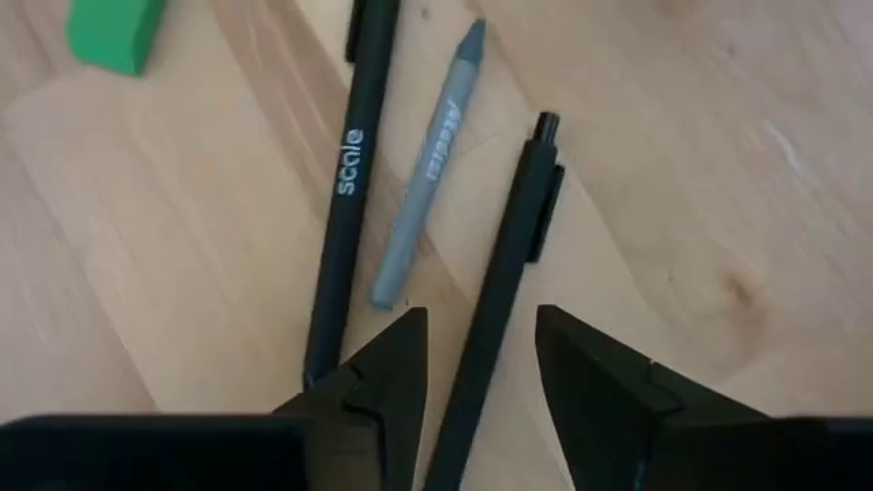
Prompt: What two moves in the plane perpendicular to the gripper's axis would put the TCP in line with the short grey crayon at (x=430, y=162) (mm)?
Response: To center the short grey crayon at (x=430, y=162) on the tool axis, the gripper moves 13 millimetres left and 35 millimetres up.

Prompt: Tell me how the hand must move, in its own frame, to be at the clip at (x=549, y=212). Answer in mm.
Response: The fingertips will meet the clip at (x=549, y=212) after a gripper-frame move of 21 millimetres right, 21 millimetres up and 26 millimetres forward.

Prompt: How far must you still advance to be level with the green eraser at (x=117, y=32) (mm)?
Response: 43 millimetres forward.

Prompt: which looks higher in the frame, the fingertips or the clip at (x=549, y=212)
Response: In the frame, the clip at (x=549, y=212) appears higher than the fingertips.

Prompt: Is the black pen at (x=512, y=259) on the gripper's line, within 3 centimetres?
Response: yes

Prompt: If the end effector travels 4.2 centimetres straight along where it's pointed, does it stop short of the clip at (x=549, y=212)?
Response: no

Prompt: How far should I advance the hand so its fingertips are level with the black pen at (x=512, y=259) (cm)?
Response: 1.7 centimetres ahead.

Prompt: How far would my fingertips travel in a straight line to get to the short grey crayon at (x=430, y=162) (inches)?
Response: The fingertips are 1.8 inches from the short grey crayon at (x=430, y=162).

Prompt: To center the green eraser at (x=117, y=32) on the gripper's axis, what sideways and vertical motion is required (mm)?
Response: Aligning the claw with the green eraser at (x=117, y=32) in the tool frame takes 102 millimetres left and 70 millimetres up.

